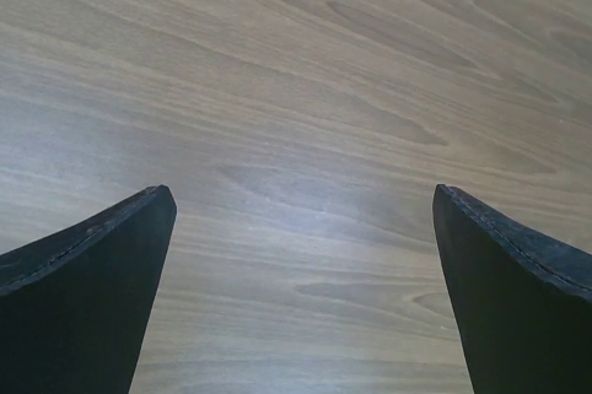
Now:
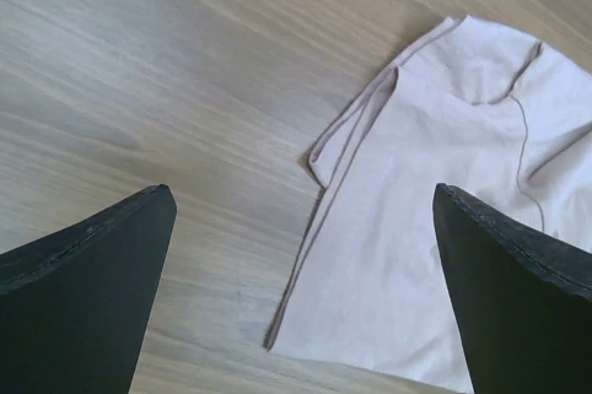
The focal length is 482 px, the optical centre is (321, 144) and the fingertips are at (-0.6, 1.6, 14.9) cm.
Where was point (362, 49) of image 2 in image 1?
[243, 122]
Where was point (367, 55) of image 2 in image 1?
[249, 126]
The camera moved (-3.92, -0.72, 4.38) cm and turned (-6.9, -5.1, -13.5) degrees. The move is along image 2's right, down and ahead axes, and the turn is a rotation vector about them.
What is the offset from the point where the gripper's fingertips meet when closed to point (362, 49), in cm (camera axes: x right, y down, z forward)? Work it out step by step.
Same point in image 1: (243, 122)
Lens distortion: small
Corrected for the turn = (243, 122) rotated by (6.9, 5.1, 13.5) degrees = (299, 51)
Disparity in x = 299 - 362 = -63 px
Pixels from centre = 299 - 321 = -22 px
Depth = (focal length × move right - pixels from centre × move ahead) / disparity = (482 × (-3.92) - (-22) × 4.38) / (-63) = (-1889.44 - (-96.36)) / (-63) = -1793.08 / (-63) = 28.5 cm
Right of the camera = (x - centre x) × depth / focal length = (362 - 321) × 28.5 / 482 = 2.4 cm
Down from the camera = (y - centre y) × depth / focal length = (49 - 144) × 28.5 / 482 = -5.6 cm
From the fingertips = (right, down, depth) - fingertips = (2.4, -5.6, 28.5) - (-0.6, 1.6, 14.9) = (3.0, -7.2, 13.6) cm
Between the fingers? no
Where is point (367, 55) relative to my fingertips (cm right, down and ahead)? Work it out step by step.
Same point in image 1: (249, 126)
Lens distortion: small
Corrected for the turn = (249, 126) rotated by (6.9, 5.1, 13.5) degrees = (304, 57)
Disparity in x = 304 - 367 = -63 px
Pixels from centre = 304 - 321 = -17 px
Depth = (focal length × move right - pixels from centre × move ahead) / disparity = (482 × (-3.92) - (-17) × 4.38) / (-63) = (-1889.44 - (-74.46)) / (-63) = -1814.98 / (-63) = 28.8 cm
Right of the camera = (x - centre x) × depth / focal length = (367 - 321) × 28.8 / 482 = 2.7 cm
Down from the camera = (y - centre y) × depth / focal length = (55 - 144) × 28.8 / 482 = -5.3 cm
From the fingertips = (right, down, depth) - fingertips = (2.7, -5.3, 28.8) - (-0.6, 1.6, 14.9) = (3.3, -6.9, 13.9) cm
Between the fingers? no
